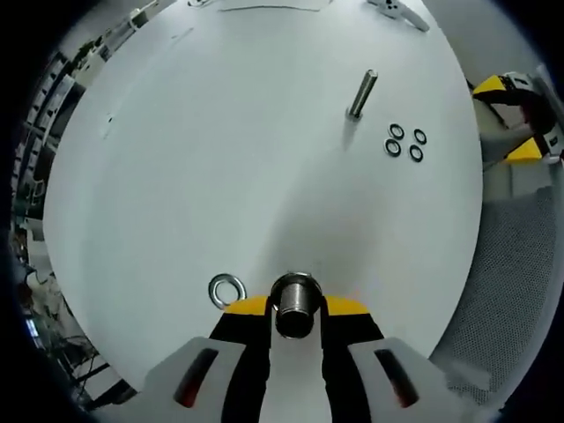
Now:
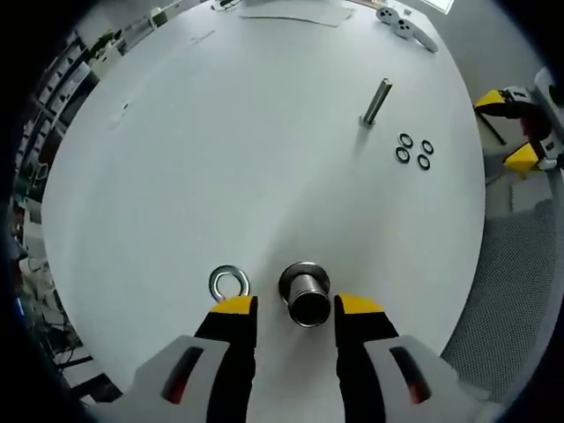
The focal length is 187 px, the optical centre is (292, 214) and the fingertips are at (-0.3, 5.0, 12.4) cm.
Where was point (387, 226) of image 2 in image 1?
[378, 224]
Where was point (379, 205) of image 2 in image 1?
[369, 203]
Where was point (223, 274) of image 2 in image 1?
[220, 282]
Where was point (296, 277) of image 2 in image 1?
[287, 286]
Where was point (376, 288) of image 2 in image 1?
[368, 286]
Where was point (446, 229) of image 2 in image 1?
[440, 222]
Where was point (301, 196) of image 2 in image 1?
[290, 199]
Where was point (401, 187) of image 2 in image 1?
[393, 181]
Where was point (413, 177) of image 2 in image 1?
[406, 170]
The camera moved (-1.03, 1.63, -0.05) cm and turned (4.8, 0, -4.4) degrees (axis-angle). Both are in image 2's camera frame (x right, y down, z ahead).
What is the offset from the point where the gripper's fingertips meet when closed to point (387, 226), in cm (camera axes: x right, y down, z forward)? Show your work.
In image 1: (378, 224)
Lens distortion: small
Corrected for the turn = (378, 224) rotated by (-4.8, 0, 4.4) degrees = (377, 246)
Shift in y = 246 - 226 = 20 px
Pixels from centre = 246 - 214 = 32 px
Depth = (focal length * move down - pixels from centre * move ahead) / shift = (187 * 1.63 - 32 * (-0.05)) / 20 = (304.81 - (-1.6)) / 20 = 306.41 / 20 = 15.3 cm
Right of the camera: about 8.5 cm
Down from the camera: about 1.1 cm
From the fingertips = (right, down, depth) - fingertips = (8.5, 1.1, 15.3) - (-0.3, 5.0, 12.4) = (8.8, -3.9, 2.9) cm
Would closing now pinch that exact spot? no
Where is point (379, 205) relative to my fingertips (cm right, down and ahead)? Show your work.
In image 1: (369, 203)
Lens distortion: small
Corrected for the turn = (369, 203) rotated by (-4.8, 0, 4.4) degrees = (369, 225)
Shift in y = 225 - 205 = 20 px
Pixels from centre = 225 - 214 = 11 px
Depth = (focal length * move down - pixels from centre * move ahead) / shift = (187 * 1.63 - 11 * (-0.05)) / 20 = (304.81 - (-0.55)) / 20 = 305.36 / 20 = 15.3 cm
Right of the camera: about 7.6 cm
Down from the camera: about -0.8 cm
From the fingertips = (right, down, depth) - fingertips = (7.6, -0.8, 15.3) - (-0.3, 5.0, 12.4) = (7.9, -5.8, 2.9) cm
Would closing now pinch that exact spot? no
